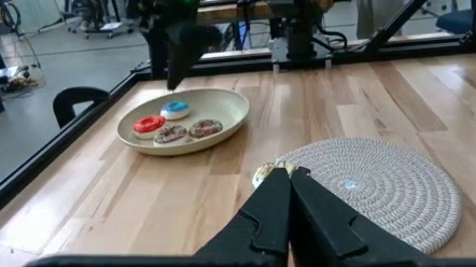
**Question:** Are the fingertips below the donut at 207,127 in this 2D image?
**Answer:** Yes.

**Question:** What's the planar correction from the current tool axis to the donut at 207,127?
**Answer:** Aligning the claw with the donut at 207,127 in the tool frame takes 0.090 metres left and 0.120 metres down.

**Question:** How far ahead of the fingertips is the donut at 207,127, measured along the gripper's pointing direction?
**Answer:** Projected onto the approach axis, the distance from the fingertips to the donut at 207,127 comes to 0.383 metres.

